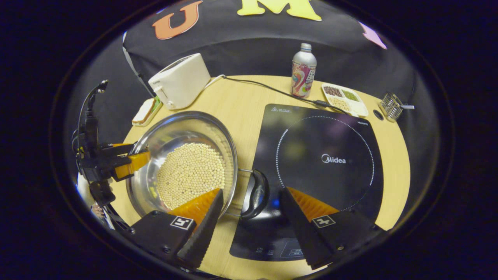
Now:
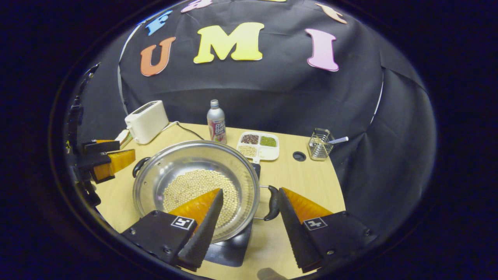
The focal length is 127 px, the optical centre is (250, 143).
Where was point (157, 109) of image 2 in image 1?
[194, 63]
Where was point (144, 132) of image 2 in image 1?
[181, 91]
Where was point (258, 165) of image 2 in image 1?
[367, 122]
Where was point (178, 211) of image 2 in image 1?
on the gripper
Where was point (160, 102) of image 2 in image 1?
[197, 54]
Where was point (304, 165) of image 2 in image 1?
[384, 125]
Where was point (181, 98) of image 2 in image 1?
[225, 51]
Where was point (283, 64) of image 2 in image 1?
[342, 27]
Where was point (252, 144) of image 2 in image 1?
[338, 97]
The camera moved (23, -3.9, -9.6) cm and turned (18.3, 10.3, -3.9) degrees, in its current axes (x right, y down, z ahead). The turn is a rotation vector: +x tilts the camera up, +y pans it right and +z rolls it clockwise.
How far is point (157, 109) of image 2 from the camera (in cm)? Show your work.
In image 1: (194, 63)
Lens distortion: too large to triangulate
Estimated depth ~ 50.4 cm
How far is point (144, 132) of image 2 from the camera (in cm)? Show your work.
In image 1: (181, 91)
Lens distortion: too large to triangulate
Estimated depth ~ 43.5 cm
